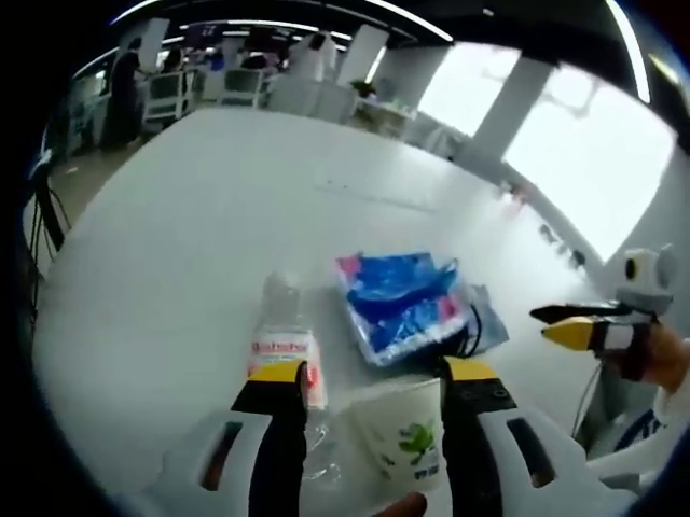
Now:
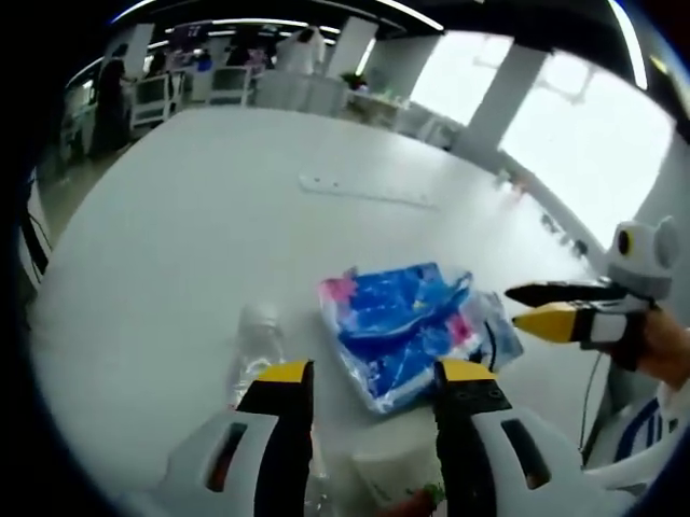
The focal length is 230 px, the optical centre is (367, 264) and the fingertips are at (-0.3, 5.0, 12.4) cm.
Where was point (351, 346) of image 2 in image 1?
[358, 306]
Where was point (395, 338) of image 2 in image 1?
[393, 304]
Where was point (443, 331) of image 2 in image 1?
[433, 306]
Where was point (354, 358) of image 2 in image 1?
[359, 318]
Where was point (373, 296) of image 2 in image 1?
[376, 273]
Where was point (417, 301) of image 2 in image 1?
[412, 279]
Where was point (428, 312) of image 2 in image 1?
[420, 287]
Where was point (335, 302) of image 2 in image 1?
[345, 274]
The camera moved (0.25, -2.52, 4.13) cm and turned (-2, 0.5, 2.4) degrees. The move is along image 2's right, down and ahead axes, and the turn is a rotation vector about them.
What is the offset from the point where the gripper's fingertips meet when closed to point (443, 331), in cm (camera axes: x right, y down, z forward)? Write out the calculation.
In image 1: (433, 306)
Lens distortion: small
Corrected for the turn = (433, 306) rotated by (2, -0.5, -2.4) degrees = (432, 295)
Shift in y = 295 − 331 = -36 px
Pixels from centre = 295 − 264 = 31 px
Depth = (focal length × move down − pixels from centre × move ahead) ÷ shift = (230 × (-2.52) − 31 × 4.13) ÷ (-36) = (-579.6 − 128.03) ÷ (-36) = -707.63 ÷ (-36) = 19.7 cm
Right of the camera ≈ 7.0 cm
Down from the camera ≈ 6.1 cm
Offset = (right, down, depth) − fingertips = (7.0, 6.1, 19.7) − (-0.3, 5.0, 12.4) = (7.3, 1.1, 7.3) cm
Between the fingers? no
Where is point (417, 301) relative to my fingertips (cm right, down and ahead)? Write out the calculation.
In image 1: (412, 279)
Lens distortion: small
Corrected for the turn = (412, 279) rotated by (2, -0.5, -2.4) degrees = (410, 269)
Shift in y = 269 − 301 = -32 px
Pixels from centre = 269 − 264 = 5 px
Depth = (focal length × move down − pixels from centre × move ahead) ÷ shift = (230 × (-2.52) − 5 × 4.13) ÷ (-32) = (-579.6 − 20.65) ÷ (-32) = -600.25 ÷ (-32) = 18.8 cm
Right of the camera ≈ 4.3 cm
Down from the camera ≈ 3.0 cm
Offset = (right, down, depth) − fingertips = (4.3, 3.0, 18.8) − (-0.3, 5.0, 12.4) = (4.6, -2.0, 6.4) cm
Between the fingers? no
